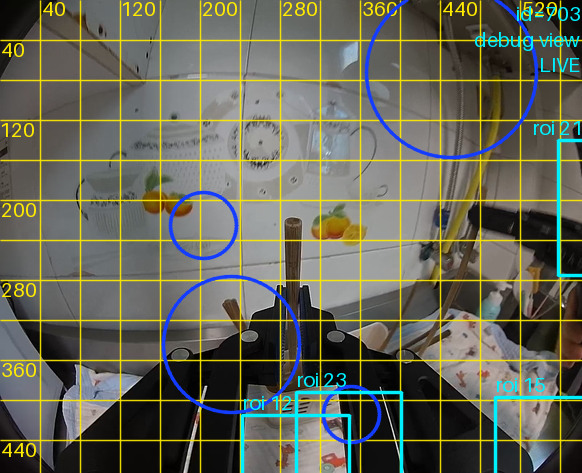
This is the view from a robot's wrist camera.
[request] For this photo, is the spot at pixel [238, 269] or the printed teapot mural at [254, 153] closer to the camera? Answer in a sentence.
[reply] The printed teapot mural at [254, 153] is the nearer one.
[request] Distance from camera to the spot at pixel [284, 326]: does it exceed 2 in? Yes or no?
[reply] yes
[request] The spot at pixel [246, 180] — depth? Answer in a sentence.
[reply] I'd estimate 10.4 in.
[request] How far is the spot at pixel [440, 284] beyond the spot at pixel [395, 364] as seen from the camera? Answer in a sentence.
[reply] The spot at pixel [440, 284] is 16.6 in farther back.
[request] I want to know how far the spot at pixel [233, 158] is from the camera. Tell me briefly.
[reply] Estimated at 9.8 in.
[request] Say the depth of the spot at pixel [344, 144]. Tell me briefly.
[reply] 11.4 in.
